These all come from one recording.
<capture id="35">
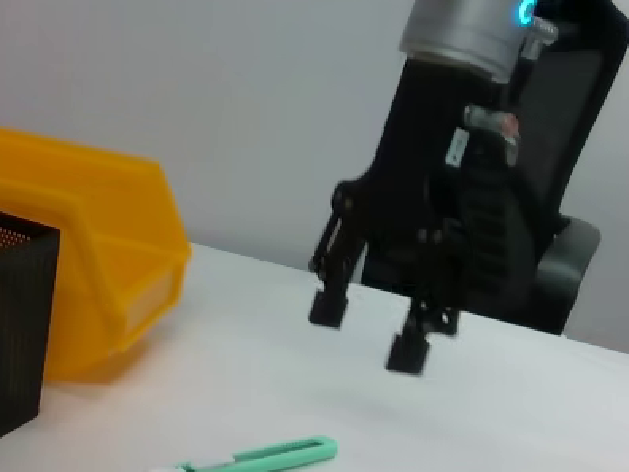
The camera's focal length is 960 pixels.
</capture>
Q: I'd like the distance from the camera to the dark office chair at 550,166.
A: The dark office chair at 550,166 appears at a camera distance of 1672 mm.
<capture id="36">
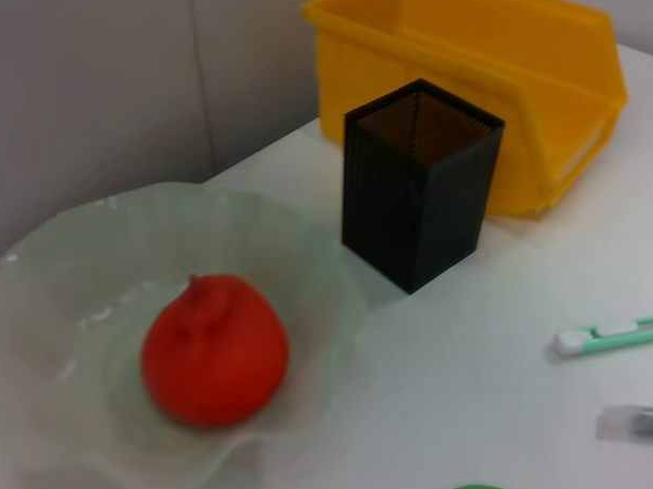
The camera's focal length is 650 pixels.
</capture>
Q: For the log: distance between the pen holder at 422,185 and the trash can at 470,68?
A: Going straight from the pen holder at 422,185 to the trash can at 470,68 covers 99 mm.
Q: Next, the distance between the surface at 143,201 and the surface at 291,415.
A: The surface at 291,415 lies at a distance from the surface at 143,201 of about 180 mm.
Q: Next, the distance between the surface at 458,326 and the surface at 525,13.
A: As the crow flies, the surface at 458,326 to the surface at 525,13 is 259 mm.
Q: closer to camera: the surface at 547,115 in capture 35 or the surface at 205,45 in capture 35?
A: Weighing the surface at 547,115 in capture 35 against the surface at 205,45 in capture 35 for camera distance, the nearer is the surface at 205,45 in capture 35.
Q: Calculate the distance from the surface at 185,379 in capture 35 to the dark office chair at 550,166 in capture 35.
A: Measured in 3D, the distance from the surface at 185,379 in capture 35 to the dark office chair at 550,166 in capture 35 is 1177 mm.
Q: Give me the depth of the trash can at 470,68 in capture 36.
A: As far as I can tell, the trash can at 470,68 in capture 36 is 421 mm from the camera.
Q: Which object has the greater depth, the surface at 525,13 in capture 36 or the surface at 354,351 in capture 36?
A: When the surface at 525,13 in capture 36 and the surface at 354,351 in capture 36 are compared by camera distance, the farther is the surface at 525,13 in capture 36.
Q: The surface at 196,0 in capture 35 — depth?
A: The distance from the camera to the surface at 196,0 in capture 35 is 869 mm.
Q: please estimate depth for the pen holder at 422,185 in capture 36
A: The depth at the pen holder at 422,185 in capture 36 is 374 mm.
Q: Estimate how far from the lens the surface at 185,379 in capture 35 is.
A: The surface at 185,379 in capture 35 has a depth from the camera of 619 mm.
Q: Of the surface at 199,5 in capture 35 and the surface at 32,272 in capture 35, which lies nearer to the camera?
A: Checking the surface at 199,5 in capture 35 against the surface at 32,272 in capture 35, the one with less depth is the surface at 32,272 in capture 35.
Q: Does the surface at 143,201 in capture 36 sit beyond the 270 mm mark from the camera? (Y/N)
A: Y.
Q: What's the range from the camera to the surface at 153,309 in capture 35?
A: As far as I can tell, the surface at 153,309 in capture 35 is 625 mm from the camera.
